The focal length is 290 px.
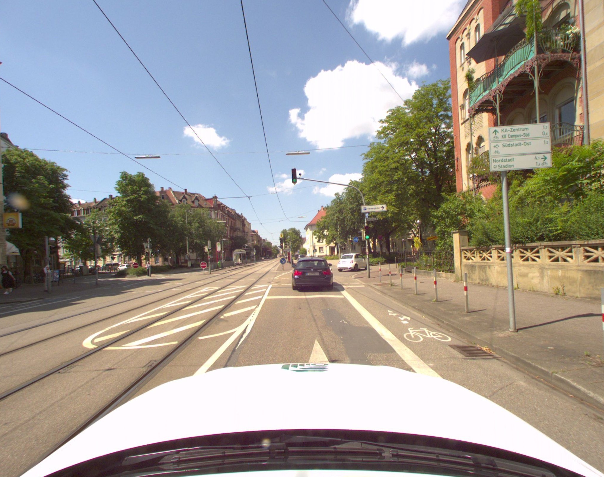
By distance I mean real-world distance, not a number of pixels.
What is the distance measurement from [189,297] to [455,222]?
11.7m

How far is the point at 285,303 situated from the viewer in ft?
29.3

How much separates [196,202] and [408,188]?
68.2 metres

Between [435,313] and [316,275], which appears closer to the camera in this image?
[435,313]

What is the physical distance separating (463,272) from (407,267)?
5654mm

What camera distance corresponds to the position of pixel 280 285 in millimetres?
14334

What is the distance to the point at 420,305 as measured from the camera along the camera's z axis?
7.55 meters

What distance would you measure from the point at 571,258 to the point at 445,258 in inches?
261

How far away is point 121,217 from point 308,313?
36.3 m

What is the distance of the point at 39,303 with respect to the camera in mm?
13130

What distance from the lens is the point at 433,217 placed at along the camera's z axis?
44.3ft

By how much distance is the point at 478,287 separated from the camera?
31.4 ft

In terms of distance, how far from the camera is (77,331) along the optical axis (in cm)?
619

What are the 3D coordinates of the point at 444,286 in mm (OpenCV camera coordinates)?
(5191, 1747, 10381)

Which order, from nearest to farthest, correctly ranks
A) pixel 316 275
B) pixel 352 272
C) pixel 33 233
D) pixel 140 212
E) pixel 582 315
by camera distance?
pixel 582 315
pixel 316 275
pixel 352 272
pixel 33 233
pixel 140 212

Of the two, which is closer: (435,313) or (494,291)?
(435,313)

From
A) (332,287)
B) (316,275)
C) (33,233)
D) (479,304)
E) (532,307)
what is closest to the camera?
(532,307)

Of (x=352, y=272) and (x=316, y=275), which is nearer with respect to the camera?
(x=316, y=275)

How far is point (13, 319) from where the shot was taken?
8766 millimetres

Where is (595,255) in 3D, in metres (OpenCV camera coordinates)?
(6.75, 0.40, 6.62)

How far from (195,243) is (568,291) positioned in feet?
193

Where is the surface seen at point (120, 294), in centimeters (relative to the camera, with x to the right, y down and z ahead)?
(-913, 281, 1429)

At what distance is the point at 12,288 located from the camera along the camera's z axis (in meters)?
16.7
